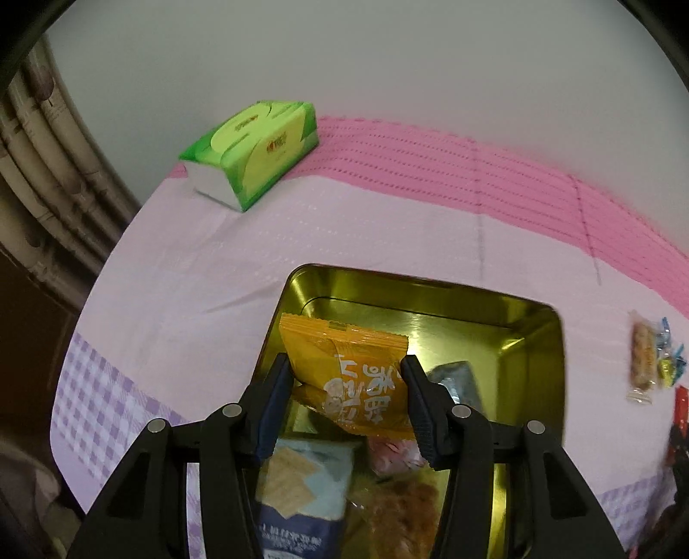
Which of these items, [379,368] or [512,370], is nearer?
[379,368]

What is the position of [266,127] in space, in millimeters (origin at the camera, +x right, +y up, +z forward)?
(-86, 177, 240)

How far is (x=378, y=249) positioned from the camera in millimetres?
235

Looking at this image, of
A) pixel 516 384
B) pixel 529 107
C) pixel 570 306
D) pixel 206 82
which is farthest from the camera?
pixel 206 82

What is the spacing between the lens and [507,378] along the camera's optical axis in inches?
6.67

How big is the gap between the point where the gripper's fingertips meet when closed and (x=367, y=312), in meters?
0.076

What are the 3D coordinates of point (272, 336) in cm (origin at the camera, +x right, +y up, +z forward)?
(-4.3, -2.7, 15.3)

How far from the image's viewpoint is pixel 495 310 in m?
0.168

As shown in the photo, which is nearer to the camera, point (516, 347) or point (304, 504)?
point (304, 504)

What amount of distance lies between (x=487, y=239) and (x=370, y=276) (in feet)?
0.477

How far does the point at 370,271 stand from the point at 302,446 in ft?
0.402

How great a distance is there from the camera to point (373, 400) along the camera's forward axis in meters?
0.105

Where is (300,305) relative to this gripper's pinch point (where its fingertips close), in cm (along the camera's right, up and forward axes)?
(-3.1, 2.4, 5.7)

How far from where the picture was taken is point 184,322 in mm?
214

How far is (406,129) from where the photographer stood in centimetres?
32.6

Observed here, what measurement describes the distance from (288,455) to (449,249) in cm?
21.4

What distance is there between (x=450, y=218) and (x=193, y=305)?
264 millimetres

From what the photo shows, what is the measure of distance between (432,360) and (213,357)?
17.3 cm

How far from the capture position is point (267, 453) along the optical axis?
0.235ft

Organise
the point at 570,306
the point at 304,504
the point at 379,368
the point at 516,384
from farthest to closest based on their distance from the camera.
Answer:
the point at 570,306, the point at 516,384, the point at 304,504, the point at 379,368

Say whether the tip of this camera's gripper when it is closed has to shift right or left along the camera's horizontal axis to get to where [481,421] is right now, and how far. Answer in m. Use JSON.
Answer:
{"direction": "right", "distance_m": 0.044}

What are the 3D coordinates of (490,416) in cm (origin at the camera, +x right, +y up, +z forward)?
(10.7, -9.3, 15.9)

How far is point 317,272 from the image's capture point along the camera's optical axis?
0.173m

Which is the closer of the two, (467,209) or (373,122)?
(467,209)

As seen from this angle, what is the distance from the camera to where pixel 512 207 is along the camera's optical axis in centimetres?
25.1

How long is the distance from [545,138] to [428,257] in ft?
0.924

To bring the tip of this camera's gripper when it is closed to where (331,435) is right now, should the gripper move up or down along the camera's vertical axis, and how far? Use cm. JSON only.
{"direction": "down", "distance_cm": 6.3}
